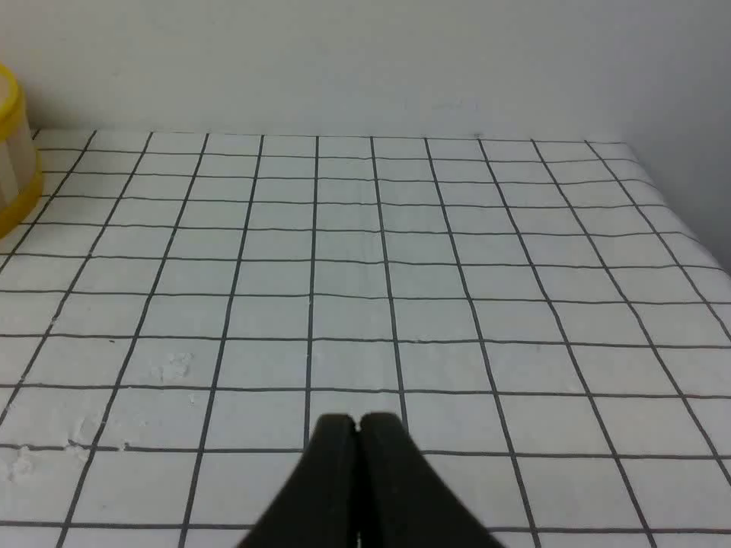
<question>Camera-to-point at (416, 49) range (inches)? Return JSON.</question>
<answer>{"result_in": 21.9}</answer>
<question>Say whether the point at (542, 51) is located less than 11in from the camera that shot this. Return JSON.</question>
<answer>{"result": false}</answer>
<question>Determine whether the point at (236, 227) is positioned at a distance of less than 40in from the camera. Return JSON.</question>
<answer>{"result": true}</answer>
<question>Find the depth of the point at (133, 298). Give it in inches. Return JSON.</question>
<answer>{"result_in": 15.7}</answer>
